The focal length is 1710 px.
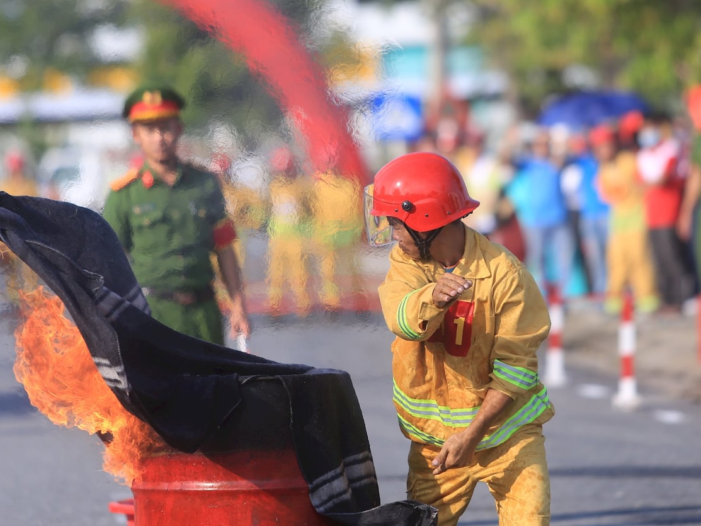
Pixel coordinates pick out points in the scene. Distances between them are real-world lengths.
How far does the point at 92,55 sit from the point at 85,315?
31.0m

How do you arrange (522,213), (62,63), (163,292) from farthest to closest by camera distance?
(62,63), (522,213), (163,292)

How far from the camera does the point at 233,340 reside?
781cm

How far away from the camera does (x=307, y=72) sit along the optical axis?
14.0 m

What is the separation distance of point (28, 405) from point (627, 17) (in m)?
16.5

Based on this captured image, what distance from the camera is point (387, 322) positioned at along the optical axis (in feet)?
16.9

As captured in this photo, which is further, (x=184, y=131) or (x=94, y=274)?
(x=184, y=131)

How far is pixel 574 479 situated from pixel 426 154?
4505 mm

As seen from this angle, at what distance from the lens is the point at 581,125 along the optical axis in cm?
3111

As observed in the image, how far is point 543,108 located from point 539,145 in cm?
1855

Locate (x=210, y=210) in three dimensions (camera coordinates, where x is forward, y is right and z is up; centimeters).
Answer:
(760, -62, 23)

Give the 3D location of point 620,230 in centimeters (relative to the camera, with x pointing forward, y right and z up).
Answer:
(1791, 284, 34)

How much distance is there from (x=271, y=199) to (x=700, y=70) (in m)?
21.4

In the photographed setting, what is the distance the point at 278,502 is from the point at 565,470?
497 centimetres

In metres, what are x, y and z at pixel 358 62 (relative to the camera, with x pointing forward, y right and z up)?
(11.20, 0.05, 1.31)

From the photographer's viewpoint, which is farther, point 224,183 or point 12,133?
point 12,133

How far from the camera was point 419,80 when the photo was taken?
6207 cm

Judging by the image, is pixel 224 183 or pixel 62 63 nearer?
pixel 224 183

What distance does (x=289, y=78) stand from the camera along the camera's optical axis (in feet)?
45.3

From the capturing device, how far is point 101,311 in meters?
4.94

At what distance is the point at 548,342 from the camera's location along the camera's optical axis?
16.3 metres

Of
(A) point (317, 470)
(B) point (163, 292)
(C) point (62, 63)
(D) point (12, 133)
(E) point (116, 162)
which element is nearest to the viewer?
(A) point (317, 470)

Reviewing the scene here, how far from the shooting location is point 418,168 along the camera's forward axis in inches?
201
